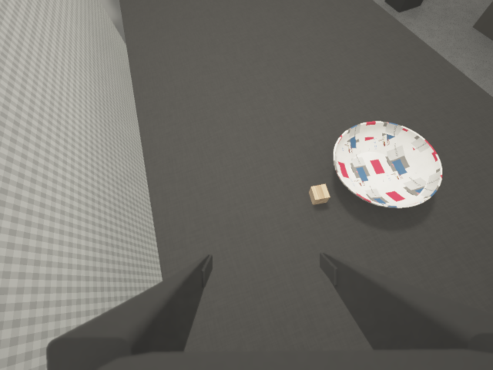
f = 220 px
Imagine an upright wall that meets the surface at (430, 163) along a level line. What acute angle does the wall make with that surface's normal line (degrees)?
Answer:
59 deg.
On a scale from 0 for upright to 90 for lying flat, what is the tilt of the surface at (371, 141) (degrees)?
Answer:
51 deg.
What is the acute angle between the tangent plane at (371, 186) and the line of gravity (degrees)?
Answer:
90 deg.
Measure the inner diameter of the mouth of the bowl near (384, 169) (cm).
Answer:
14.1 centimetres.
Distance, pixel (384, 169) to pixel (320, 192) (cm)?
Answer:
11.9 centimetres.
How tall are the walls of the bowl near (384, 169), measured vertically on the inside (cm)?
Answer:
3.5 centimetres.
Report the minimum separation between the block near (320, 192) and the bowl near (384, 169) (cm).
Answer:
2.2 centimetres.
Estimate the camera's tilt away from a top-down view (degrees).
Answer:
26 deg.
